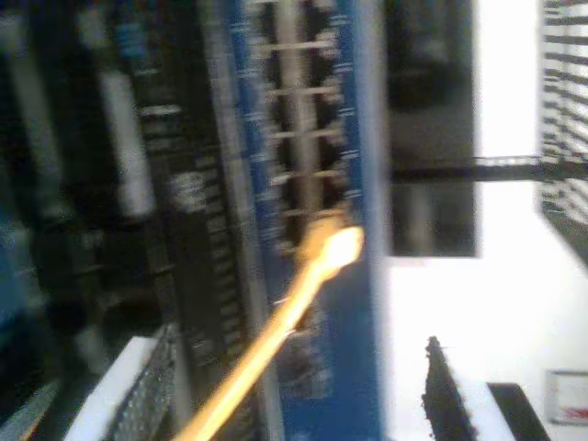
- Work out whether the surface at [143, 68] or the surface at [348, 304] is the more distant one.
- the surface at [348, 304]
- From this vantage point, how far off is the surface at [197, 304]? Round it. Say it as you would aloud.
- twenty-one centimetres
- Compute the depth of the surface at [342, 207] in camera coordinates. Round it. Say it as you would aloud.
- twenty centimetres
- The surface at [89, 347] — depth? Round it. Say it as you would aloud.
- twenty-two centimetres
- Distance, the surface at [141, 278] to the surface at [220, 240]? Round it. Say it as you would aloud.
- three centimetres
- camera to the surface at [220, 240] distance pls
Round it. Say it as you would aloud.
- twenty centimetres
